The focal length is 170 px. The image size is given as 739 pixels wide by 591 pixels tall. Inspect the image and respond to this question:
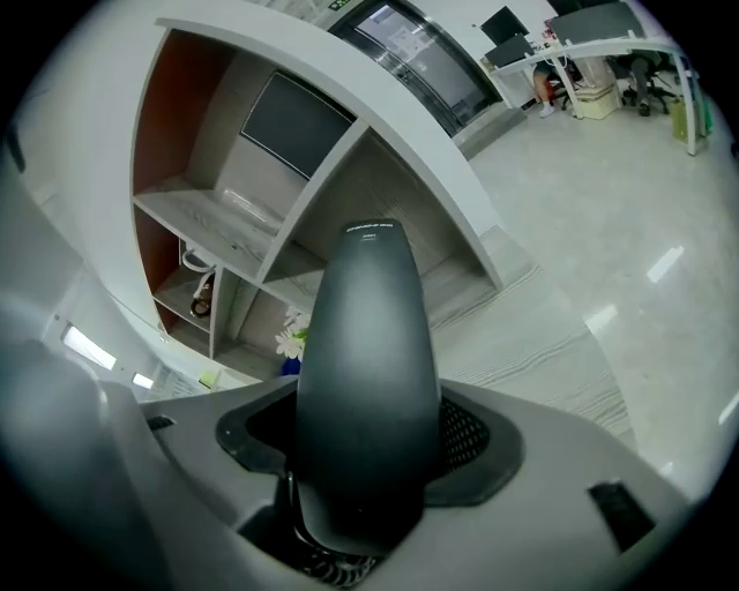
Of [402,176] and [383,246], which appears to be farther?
[402,176]

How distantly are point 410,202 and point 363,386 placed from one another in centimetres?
30.3

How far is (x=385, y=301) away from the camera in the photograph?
0.086 m

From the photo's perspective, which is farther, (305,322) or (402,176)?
(305,322)

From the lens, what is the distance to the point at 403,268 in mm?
100

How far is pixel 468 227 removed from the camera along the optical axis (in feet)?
0.563

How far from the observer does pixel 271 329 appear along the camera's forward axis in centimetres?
58.7

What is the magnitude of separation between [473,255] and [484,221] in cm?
8.0

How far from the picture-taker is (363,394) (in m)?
0.065

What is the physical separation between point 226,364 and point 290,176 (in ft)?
2.505

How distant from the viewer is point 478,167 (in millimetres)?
1445

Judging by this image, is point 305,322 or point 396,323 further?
point 305,322

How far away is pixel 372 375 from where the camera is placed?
2.70 inches

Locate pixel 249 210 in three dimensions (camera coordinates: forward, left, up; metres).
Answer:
(0.259, 0.212, 0.153)

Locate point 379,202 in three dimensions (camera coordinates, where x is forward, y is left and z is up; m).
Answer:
(0.285, -0.020, 0.164)

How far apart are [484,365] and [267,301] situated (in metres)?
0.539

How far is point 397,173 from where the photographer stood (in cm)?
24.8

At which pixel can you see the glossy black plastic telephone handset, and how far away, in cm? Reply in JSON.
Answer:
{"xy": [366, 346], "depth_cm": 7.4}
